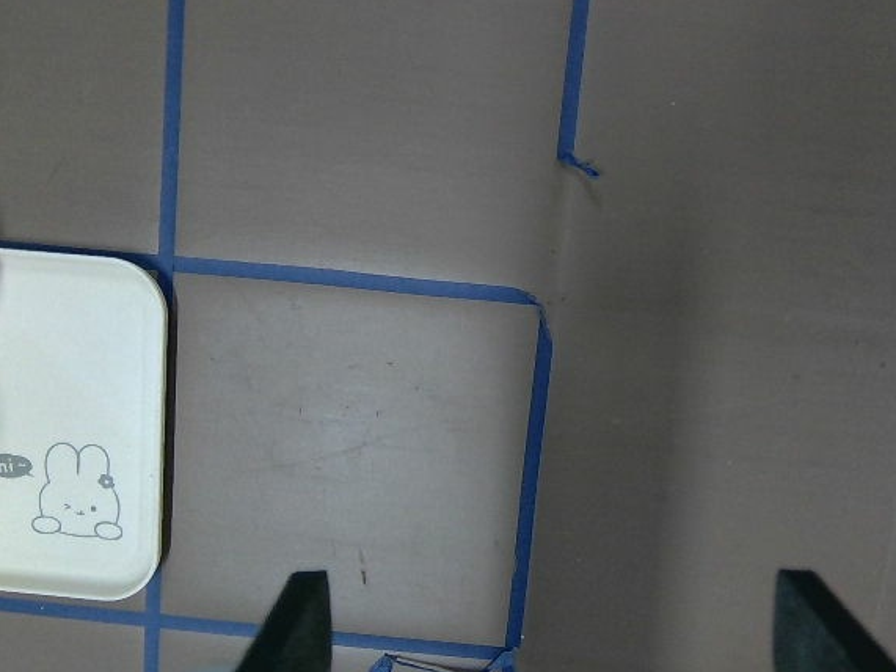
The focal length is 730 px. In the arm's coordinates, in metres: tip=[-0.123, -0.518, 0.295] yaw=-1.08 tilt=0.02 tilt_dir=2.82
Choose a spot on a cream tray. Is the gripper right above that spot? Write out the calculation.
Cream tray: pixel (76, 416)
Where the gripper would land: (529, 357)
Offset right in the picture ≈ -0.291 m
Offset up in the picture ≈ -0.037 m
Picture right, in the arm's axes = (cos(yaw), sin(yaw)) = (cos(-1.08), sin(-1.08)) = (0.471, -0.882)
Picture up, in the arm's axes = (-sin(yaw), cos(yaw)) = (0.882, 0.471)
Move = offset right × picture right + offset up × picture up = -0.291 × (0.471, -0.882) + (-0.037) × (0.882, 0.471) = (-0.170, 0.239) m
New position = tip + move = (-0.123, -0.518) + (-0.170, 0.239) = (-0.293, -0.279) m
Length of the move = √((-0.170)² + 0.239²) = 0.293 m
Lined up (within 0.02 m)? 0.293 ≥ 0.02, so no
